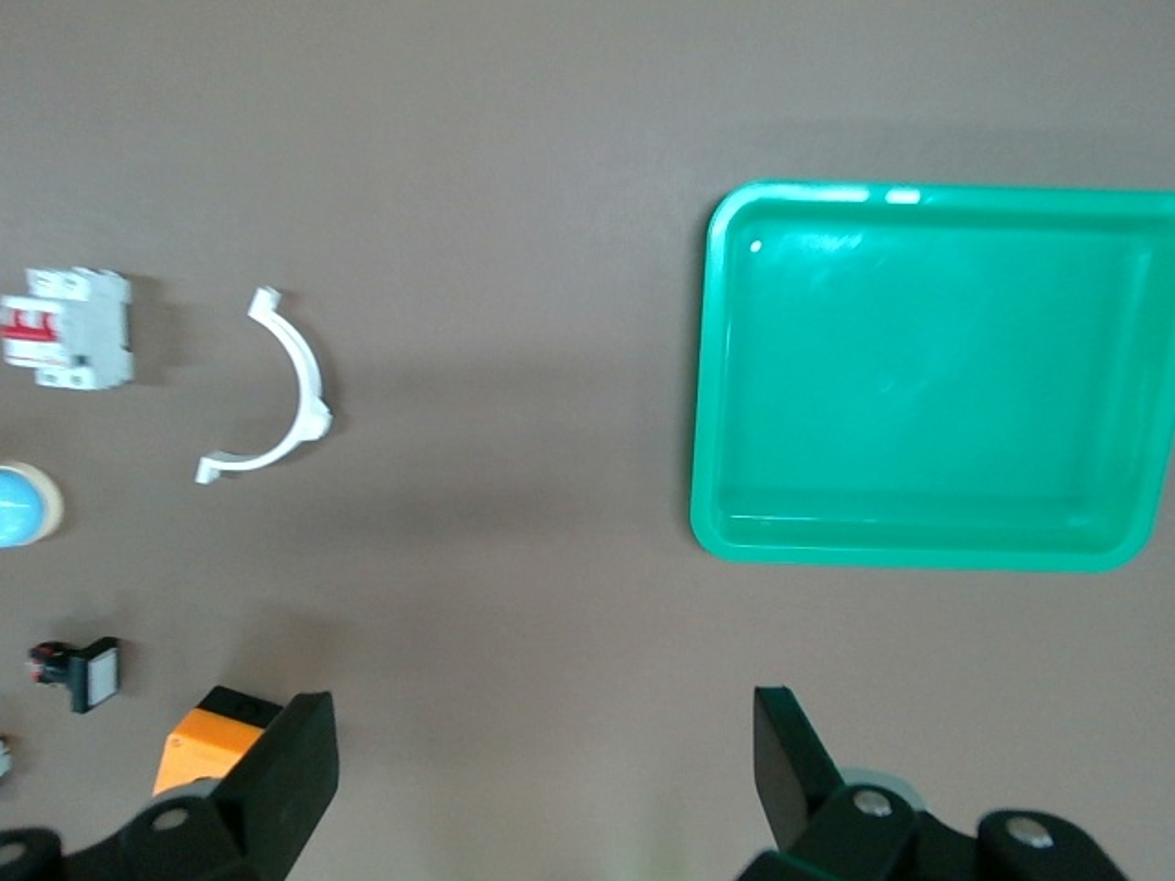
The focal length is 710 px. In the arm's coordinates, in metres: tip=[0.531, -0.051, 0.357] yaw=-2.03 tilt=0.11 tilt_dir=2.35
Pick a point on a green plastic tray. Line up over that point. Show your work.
Green plastic tray: pixel (937, 377)
Going straight down, the gripper lands at: (590, 415)
Offset right in the picture ≈ 0.250 m
Offset up in the picture ≈ 0.025 m
Picture right, in the arm's axes = (cos(yaw), sin(yaw)) = (cos(-2.03), sin(-2.03)) = (-0.443, -0.896)
Picture up, in the arm's axes = (-sin(yaw), cos(yaw)) = (0.896, -0.443)
Move = offset right × picture right + offset up × picture up = 0.250 × (-0.443, -0.896) + 0.025 × (0.896, -0.443) = (-0.088, -0.235) m
New position = tip + move = (0.531, -0.051) + (-0.088, -0.235) = (0.443, -0.286) m
Length of the move = √((-0.088)² + (-0.235)²) = 0.251 m
Lined up before moving (within 0.02 m)? 0.251 ≥ 0.02, so no
